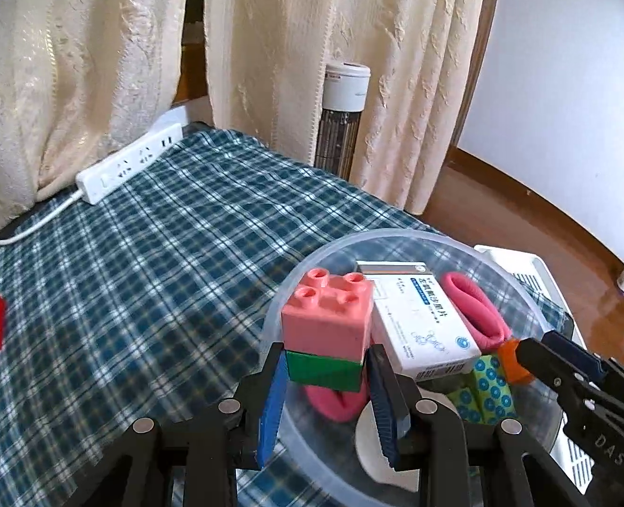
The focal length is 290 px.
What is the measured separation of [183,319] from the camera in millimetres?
203

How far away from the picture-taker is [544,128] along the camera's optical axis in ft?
5.038

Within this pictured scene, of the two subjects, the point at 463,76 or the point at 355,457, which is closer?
the point at 355,457

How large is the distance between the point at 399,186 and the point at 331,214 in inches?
41.45

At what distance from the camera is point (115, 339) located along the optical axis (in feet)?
0.599

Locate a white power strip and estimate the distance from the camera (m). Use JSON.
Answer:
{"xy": [128, 163], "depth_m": 0.339}

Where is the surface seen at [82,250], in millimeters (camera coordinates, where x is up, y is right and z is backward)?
(9, -254, -248)

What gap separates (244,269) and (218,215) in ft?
0.277

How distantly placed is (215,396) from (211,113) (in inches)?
19.67

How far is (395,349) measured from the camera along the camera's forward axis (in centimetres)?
15.7

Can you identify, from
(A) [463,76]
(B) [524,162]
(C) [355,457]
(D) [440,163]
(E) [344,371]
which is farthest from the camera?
(B) [524,162]

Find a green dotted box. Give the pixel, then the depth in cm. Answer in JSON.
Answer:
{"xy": [486, 389], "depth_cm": 15.9}

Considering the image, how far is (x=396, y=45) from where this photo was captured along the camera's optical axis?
0.602 m

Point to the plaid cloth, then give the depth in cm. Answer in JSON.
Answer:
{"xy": [137, 261], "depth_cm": 24.0}

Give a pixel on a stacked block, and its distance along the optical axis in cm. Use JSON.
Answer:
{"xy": [325, 333], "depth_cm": 10.0}

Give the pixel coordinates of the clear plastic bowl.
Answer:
[395, 238]

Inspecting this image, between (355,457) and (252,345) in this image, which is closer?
(355,457)

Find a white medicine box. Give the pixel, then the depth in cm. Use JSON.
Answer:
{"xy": [420, 323], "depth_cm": 17.7}

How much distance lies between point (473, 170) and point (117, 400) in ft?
8.633

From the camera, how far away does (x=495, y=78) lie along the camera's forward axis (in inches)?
63.83

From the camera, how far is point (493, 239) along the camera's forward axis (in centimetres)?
157.4

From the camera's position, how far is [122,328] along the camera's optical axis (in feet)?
0.625

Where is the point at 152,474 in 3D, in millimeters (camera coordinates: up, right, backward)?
(-51, -39, -46)
